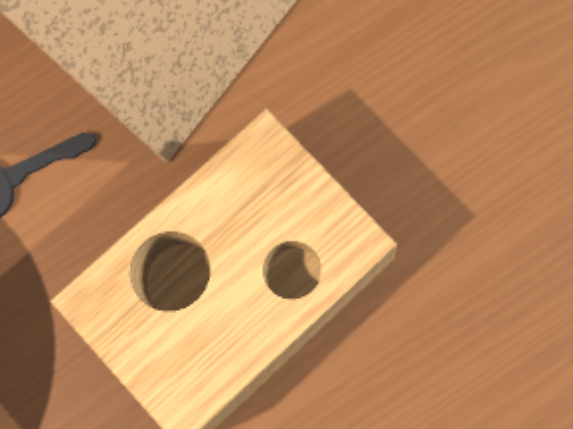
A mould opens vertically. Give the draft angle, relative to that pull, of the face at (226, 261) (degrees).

Approximately 90 deg

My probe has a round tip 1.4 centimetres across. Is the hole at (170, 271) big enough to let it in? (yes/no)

Yes

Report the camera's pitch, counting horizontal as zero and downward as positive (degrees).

Approximately 78 deg

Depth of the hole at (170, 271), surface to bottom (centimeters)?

Approximately 2.5 centimetres

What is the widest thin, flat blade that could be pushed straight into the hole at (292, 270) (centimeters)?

Approximately 1.7 centimetres

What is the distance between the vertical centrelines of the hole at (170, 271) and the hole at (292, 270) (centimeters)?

Approximately 3.6 centimetres

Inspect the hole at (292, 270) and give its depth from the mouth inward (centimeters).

Approximately 1.4 centimetres

